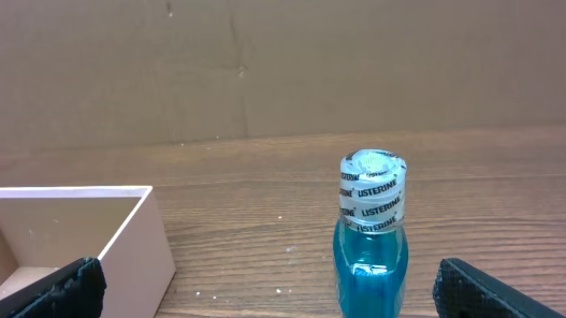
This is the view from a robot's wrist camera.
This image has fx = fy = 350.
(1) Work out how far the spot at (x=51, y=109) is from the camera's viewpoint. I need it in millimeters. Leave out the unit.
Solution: 623
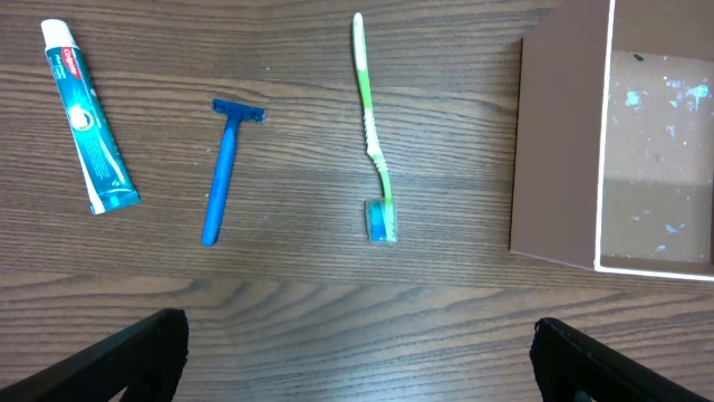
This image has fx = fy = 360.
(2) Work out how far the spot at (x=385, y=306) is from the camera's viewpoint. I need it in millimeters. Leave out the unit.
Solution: 293
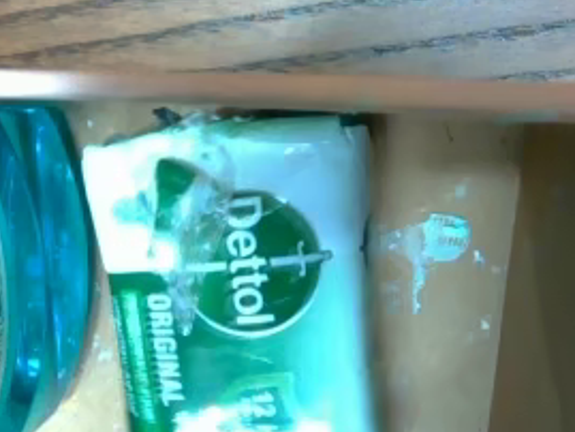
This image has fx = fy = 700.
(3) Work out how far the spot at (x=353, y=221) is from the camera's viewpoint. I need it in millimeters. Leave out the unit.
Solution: 128
